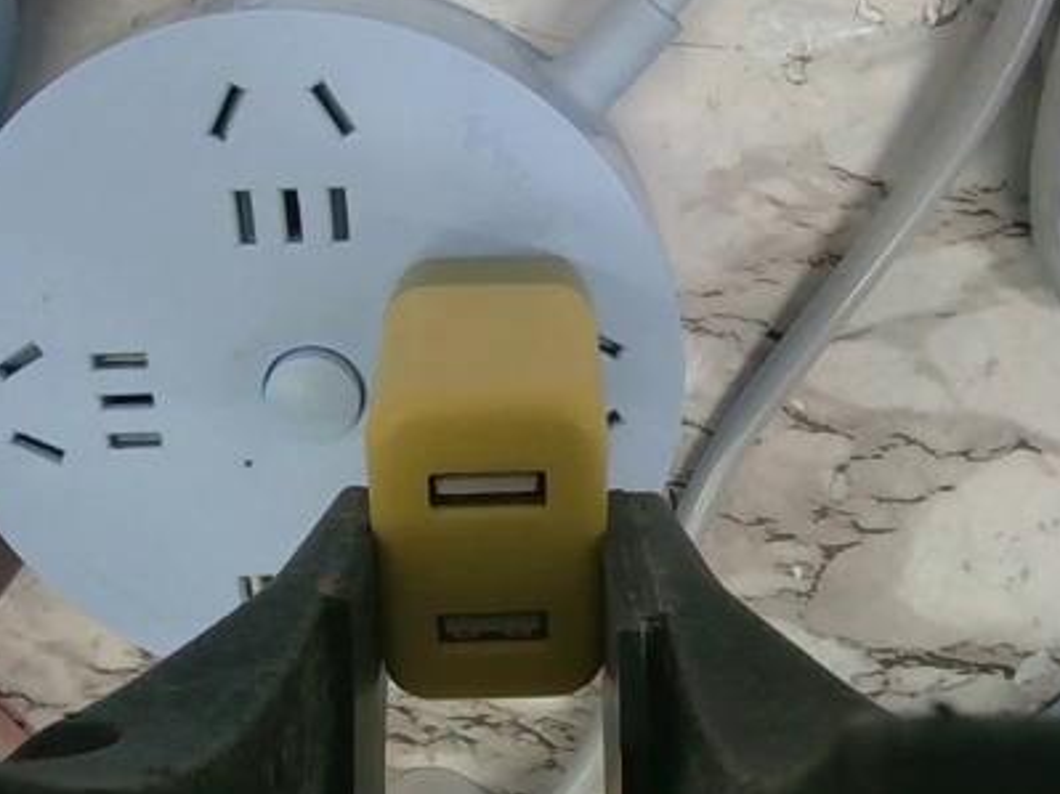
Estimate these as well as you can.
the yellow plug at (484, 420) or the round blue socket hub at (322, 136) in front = yellow plug
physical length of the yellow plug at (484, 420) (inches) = 2
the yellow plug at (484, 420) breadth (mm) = 26
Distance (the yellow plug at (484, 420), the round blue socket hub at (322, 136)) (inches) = 2
